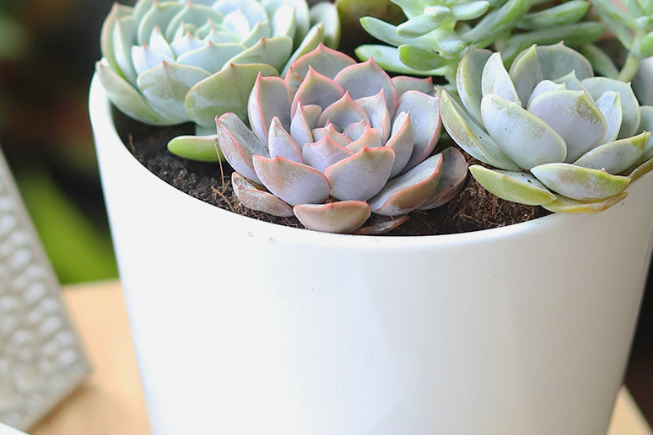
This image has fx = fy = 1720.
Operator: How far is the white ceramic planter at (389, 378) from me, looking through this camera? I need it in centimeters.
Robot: 50.0 cm
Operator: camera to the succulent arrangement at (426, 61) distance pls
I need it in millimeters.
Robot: 519 mm
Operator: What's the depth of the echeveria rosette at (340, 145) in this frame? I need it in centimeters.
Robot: 48.4 cm
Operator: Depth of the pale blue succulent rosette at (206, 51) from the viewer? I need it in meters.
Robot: 0.519 m
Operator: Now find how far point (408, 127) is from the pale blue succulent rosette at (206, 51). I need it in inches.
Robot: 2.7 in
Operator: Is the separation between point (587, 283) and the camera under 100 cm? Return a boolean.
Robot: true
